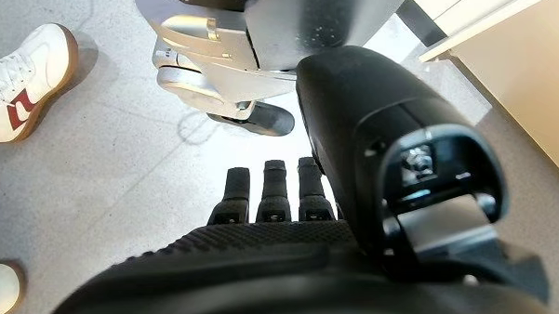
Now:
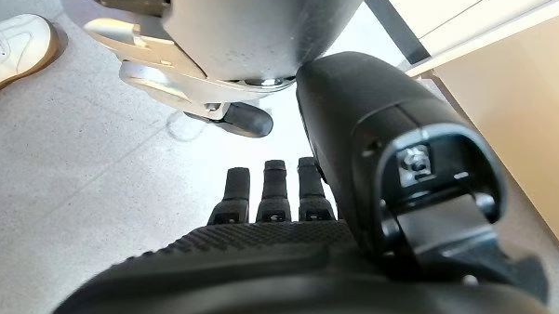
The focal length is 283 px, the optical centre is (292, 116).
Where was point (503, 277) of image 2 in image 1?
on the gripper
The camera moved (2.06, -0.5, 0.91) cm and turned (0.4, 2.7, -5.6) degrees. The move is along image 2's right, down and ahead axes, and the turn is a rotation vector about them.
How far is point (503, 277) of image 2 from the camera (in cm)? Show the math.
Match in image 1: it moves with the camera, so can't triangulate
Depth ≈ 4.6 cm
